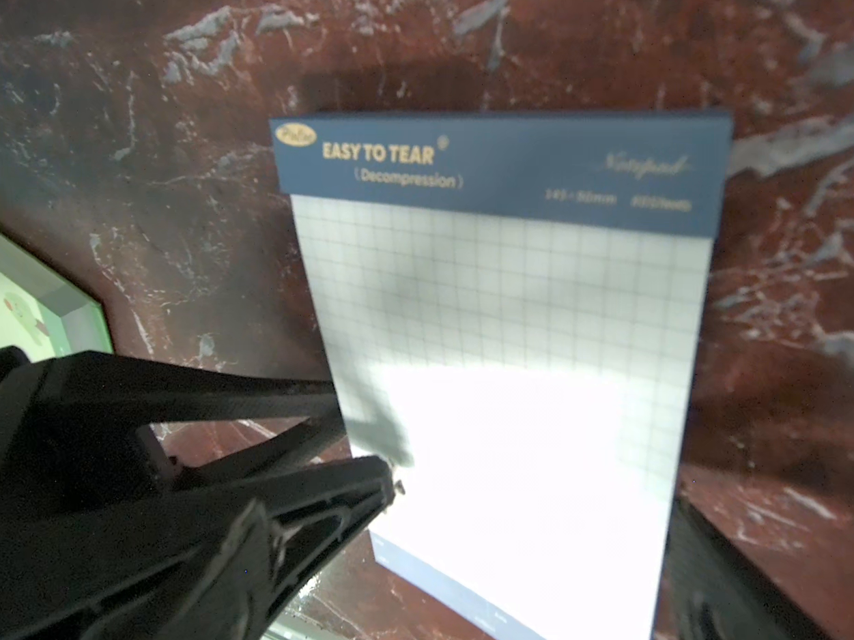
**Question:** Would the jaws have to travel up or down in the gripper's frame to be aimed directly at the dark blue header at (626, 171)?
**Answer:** up

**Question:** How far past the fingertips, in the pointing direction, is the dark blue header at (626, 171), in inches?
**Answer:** 0.4

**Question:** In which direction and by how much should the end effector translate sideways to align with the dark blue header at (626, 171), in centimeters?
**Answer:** right 2.5

